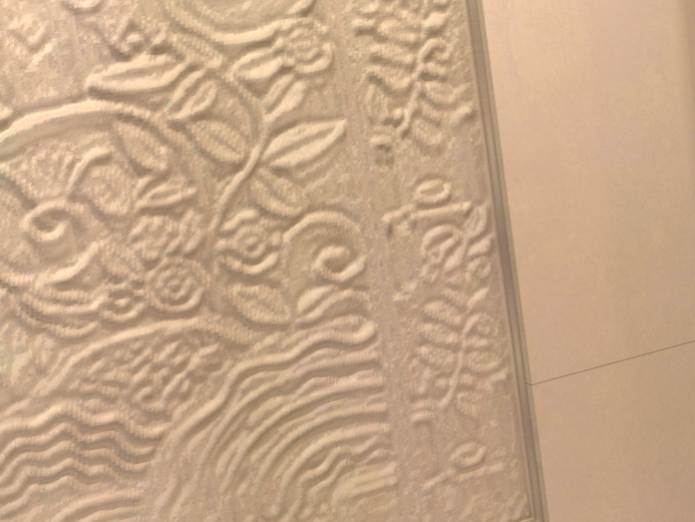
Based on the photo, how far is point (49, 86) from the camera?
1122 mm

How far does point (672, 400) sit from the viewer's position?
57.7 inches

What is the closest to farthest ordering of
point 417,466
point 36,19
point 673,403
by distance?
point 36,19 → point 417,466 → point 673,403

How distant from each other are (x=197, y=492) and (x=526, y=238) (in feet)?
2.01

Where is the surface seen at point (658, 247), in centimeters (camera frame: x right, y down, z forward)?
(50, -2, 144)

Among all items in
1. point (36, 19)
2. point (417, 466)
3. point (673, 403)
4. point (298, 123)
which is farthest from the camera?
point (673, 403)

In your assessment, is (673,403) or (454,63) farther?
(673,403)

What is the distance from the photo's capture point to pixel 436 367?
134 cm

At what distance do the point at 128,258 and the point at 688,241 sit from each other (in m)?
0.90

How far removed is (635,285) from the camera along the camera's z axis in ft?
4.68

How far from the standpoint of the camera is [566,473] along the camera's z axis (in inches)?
55.2

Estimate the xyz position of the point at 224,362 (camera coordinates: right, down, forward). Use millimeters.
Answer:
(-171, 142, 1229)

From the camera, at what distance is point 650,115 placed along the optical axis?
141 centimetres

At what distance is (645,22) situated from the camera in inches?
55.0

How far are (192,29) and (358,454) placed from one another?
645 mm

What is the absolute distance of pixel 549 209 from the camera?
1359mm

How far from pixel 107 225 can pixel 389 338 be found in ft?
1.44

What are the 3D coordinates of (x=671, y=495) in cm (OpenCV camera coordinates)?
(54, 39, 148)

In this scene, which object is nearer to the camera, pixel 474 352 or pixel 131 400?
pixel 131 400

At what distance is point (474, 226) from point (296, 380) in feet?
1.17

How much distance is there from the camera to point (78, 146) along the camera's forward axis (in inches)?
45.0

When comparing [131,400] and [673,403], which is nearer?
[131,400]

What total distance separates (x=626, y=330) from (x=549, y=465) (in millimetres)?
249
